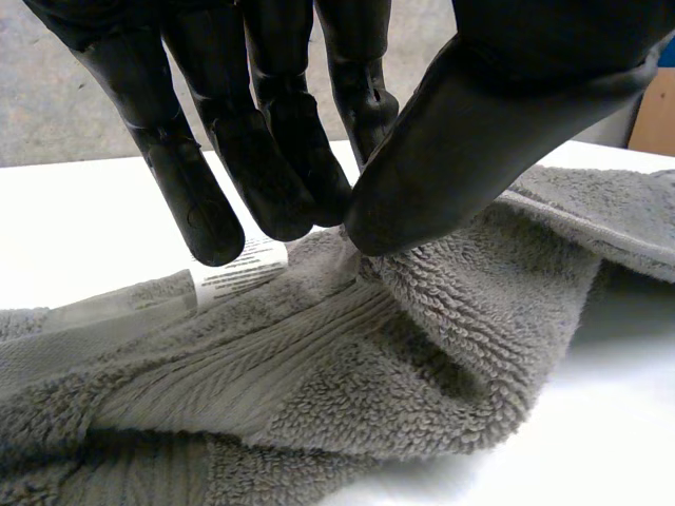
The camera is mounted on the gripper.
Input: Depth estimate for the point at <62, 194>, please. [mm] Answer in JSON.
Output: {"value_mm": 442}
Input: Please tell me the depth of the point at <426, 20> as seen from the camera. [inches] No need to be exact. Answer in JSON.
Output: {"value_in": 31}
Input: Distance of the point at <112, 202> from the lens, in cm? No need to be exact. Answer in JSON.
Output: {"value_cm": 42}
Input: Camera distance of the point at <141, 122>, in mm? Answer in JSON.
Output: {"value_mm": 116}
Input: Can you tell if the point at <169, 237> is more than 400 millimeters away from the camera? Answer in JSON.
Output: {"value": false}
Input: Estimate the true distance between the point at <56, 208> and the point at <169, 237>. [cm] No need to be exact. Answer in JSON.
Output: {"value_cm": 15}
